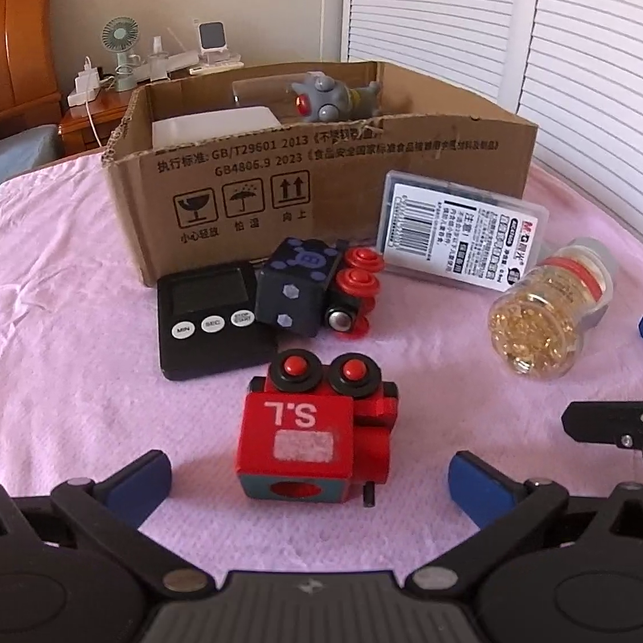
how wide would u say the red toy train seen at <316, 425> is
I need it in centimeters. 5.0 centimeters
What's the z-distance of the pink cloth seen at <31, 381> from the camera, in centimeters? 17.9 centimeters
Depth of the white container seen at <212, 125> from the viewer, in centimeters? 24.3 centimeters
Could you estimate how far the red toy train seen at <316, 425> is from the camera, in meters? 0.134 meters
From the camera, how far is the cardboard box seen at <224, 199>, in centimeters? 19.6 centimeters
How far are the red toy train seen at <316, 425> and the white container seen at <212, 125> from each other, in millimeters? 214 millimeters
